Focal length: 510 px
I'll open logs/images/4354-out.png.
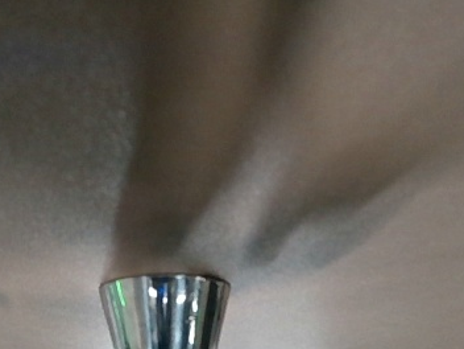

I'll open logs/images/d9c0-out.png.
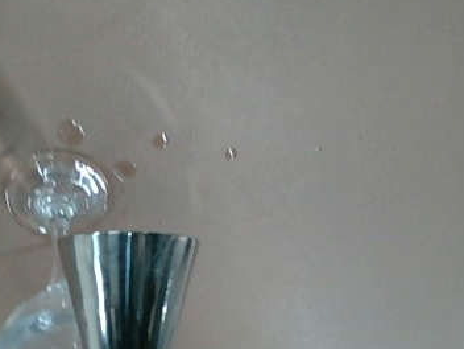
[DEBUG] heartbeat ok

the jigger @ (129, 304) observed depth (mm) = 125
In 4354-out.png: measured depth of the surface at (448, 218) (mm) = 116
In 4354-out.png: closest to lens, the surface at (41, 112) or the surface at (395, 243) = surface at (41, 112)
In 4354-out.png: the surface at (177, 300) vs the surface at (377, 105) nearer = surface at (377, 105)
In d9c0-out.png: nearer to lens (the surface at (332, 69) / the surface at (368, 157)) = surface at (332, 69)
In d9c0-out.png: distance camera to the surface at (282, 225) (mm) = 408
